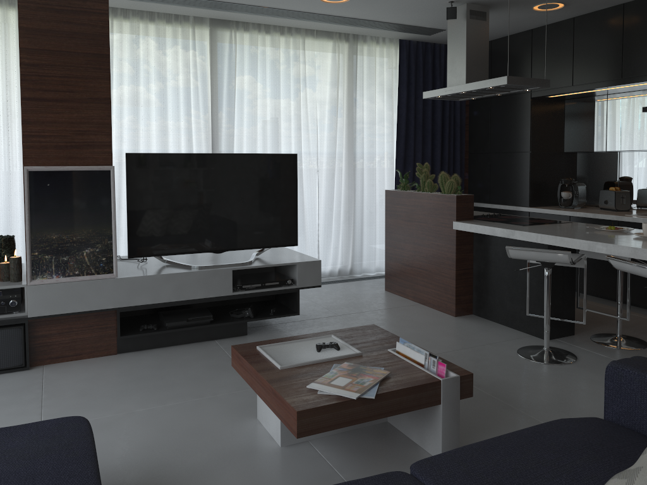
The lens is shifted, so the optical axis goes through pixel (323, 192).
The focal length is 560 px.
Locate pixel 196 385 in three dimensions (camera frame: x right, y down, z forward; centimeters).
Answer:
(-70, 106, 307)

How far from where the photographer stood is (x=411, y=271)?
493cm

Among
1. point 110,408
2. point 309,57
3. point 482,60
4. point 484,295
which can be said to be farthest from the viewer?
point 309,57

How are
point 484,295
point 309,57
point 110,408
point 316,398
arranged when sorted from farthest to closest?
point 309,57
point 484,295
point 110,408
point 316,398

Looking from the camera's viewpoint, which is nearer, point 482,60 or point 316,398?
point 316,398

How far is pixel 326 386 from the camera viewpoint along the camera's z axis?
2.16m

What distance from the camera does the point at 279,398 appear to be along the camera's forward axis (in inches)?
83.6

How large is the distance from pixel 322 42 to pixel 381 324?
2991mm

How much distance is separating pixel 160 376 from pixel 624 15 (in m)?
4.54

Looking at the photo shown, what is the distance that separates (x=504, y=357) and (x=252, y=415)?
5.50 ft

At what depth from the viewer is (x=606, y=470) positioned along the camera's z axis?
1.61 metres

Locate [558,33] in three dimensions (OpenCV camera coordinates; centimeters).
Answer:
(222, -151, 529)

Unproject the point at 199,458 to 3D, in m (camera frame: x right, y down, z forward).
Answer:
(-0.51, 1.10, 2.31)

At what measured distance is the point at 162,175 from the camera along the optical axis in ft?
12.4

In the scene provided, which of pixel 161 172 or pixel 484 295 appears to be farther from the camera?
pixel 484 295

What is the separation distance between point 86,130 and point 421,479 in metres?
2.78

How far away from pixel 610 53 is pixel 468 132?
75.4 inches

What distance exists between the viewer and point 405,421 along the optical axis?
8.17ft

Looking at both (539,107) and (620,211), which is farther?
(539,107)

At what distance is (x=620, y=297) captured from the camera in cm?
375

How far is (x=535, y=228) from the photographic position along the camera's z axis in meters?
3.88

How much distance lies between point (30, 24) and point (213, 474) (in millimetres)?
2684

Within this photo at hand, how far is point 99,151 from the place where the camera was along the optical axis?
11.4 feet
